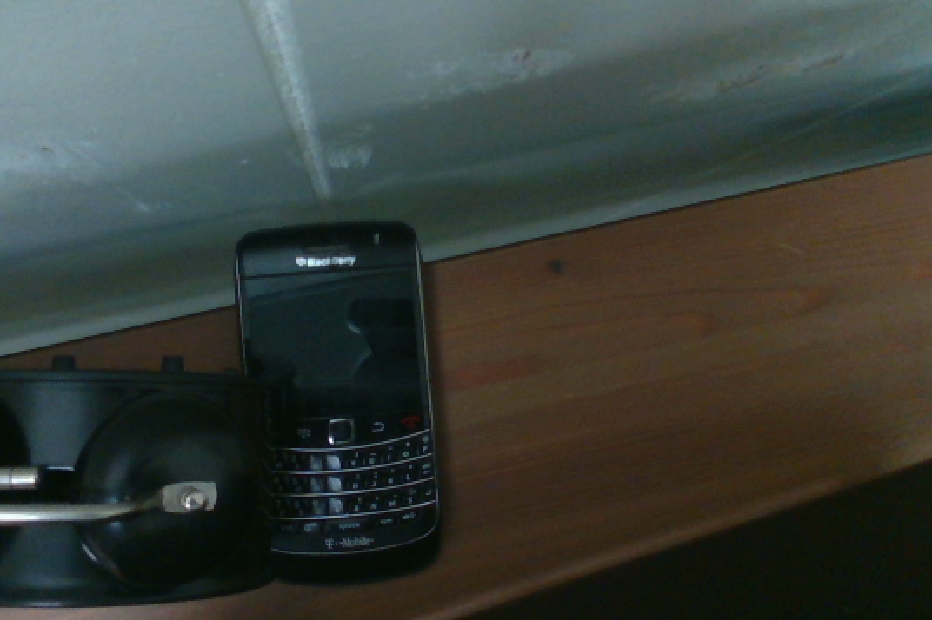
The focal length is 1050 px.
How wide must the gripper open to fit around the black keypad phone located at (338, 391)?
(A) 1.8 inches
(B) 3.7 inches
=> (A) 1.8 inches
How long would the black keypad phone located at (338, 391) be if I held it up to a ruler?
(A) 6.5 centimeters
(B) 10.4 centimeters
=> (B) 10.4 centimeters
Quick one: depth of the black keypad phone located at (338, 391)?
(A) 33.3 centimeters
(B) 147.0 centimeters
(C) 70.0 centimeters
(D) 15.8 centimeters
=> (A) 33.3 centimeters
